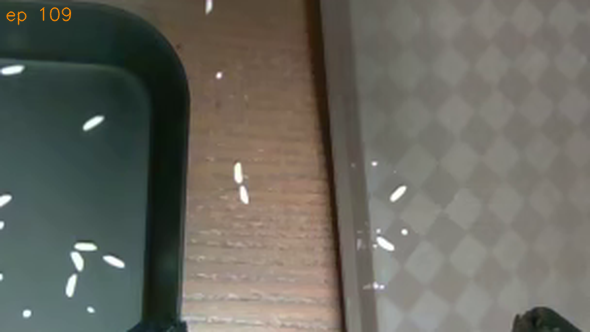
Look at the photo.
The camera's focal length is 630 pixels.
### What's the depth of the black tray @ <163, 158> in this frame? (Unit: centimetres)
20.7

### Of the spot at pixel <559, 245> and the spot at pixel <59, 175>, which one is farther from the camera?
spot at pixel <559, 245>

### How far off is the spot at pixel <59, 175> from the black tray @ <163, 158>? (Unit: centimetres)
3.2

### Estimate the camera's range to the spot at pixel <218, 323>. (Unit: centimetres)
21.7

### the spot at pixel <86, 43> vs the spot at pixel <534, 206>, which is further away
spot at pixel <534, 206>

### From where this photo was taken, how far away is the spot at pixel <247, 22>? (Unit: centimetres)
22.0

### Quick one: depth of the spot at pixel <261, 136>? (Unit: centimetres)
22.1

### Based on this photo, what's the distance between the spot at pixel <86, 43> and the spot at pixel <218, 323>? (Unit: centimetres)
10.0

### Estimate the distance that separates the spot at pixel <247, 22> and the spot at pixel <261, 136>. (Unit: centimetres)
4.0

